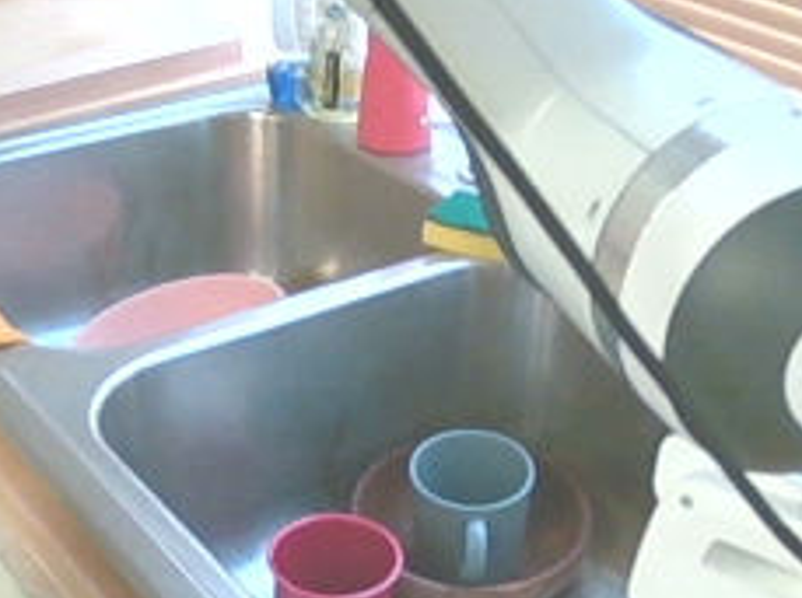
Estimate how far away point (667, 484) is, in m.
0.507
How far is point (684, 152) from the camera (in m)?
0.365
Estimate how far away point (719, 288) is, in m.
0.340
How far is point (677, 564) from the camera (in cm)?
51.5
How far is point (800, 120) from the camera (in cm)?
35.6
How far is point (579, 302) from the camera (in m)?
0.402
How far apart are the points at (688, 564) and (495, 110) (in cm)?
18.8
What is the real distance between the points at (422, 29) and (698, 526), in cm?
20.8
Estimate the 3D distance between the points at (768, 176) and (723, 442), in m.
0.069
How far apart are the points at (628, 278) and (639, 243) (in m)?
0.010
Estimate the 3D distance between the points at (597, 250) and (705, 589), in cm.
17.6
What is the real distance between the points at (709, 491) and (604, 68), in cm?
15.8
